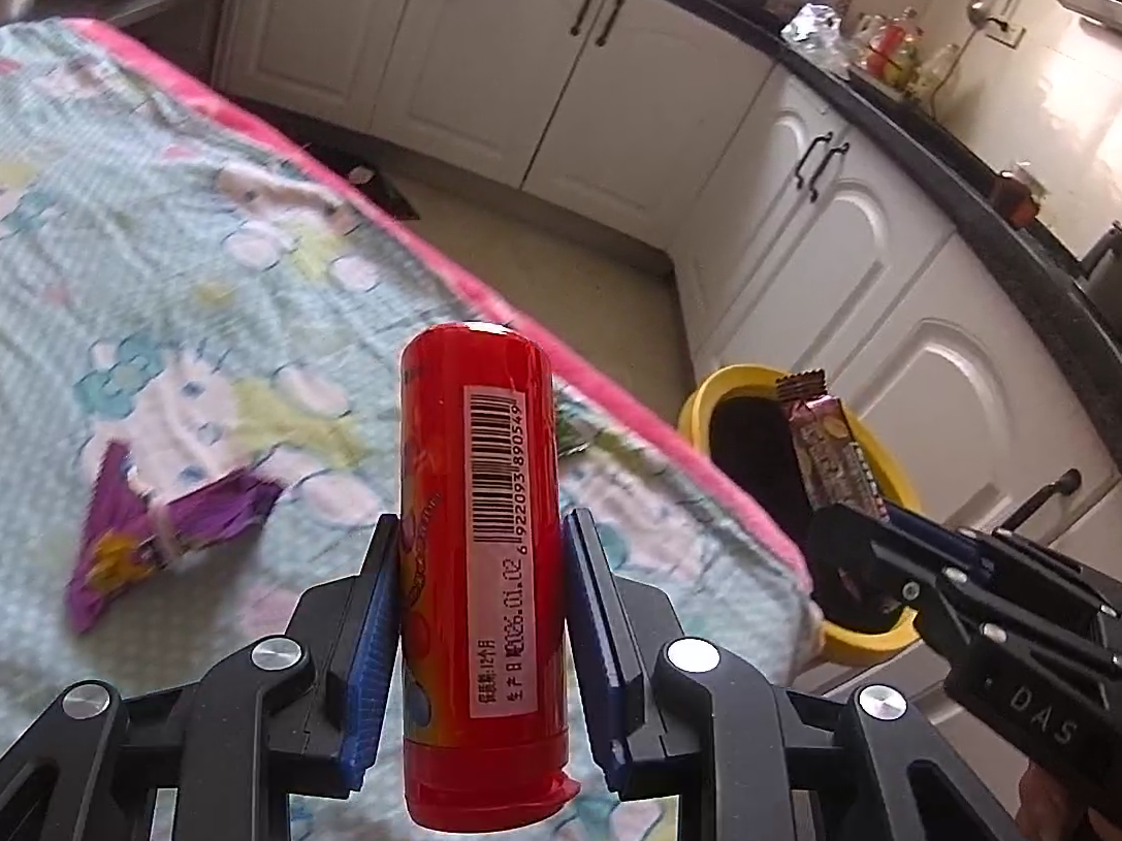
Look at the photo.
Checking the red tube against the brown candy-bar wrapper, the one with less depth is the red tube.
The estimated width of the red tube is 2.7 centimeters.
